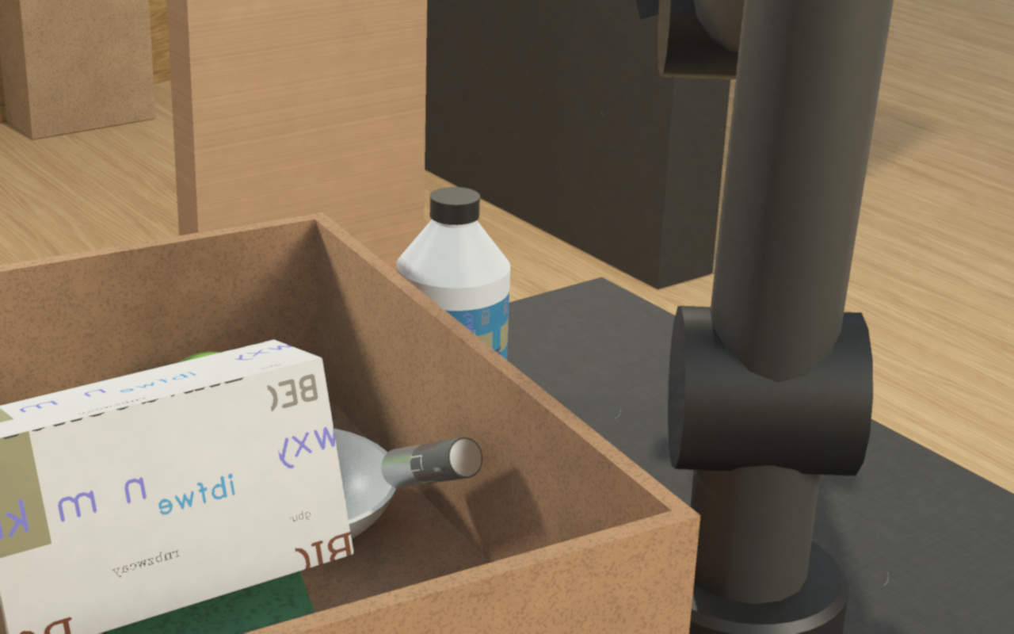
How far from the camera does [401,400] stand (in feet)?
3.11

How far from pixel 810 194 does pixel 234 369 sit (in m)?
0.28

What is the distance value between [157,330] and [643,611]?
40.1 centimetres

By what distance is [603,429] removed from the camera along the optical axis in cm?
103.0

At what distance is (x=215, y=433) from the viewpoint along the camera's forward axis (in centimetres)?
75.7

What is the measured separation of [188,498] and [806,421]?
285mm

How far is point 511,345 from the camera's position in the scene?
1.14 metres

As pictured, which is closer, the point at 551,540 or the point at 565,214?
the point at 551,540

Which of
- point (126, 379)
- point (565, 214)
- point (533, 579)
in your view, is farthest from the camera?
point (565, 214)

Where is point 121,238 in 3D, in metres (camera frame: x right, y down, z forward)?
(-0.702, -0.144, 2.994)

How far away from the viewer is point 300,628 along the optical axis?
62.7cm

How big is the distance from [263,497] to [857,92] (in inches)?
12.90

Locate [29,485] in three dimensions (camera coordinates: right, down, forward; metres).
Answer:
(-0.209, 0.074, 0.718)

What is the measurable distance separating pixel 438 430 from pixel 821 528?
225 mm

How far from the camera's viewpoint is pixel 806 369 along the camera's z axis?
2.452 feet

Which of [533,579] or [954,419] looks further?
[954,419]

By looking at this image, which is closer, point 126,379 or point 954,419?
point 126,379

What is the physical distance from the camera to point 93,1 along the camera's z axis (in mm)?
3435

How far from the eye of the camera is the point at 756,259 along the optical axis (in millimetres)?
722

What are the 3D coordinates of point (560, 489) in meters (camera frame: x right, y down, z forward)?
(0.026, 0.084, 0.800)

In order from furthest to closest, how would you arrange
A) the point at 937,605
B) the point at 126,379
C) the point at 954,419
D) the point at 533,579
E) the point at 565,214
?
1. the point at 565,214
2. the point at 954,419
3. the point at 937,605
4. the point at 126,379
5. the point at 533,579

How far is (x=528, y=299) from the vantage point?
1.21 m

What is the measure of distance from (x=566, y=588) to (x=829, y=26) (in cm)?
25.5
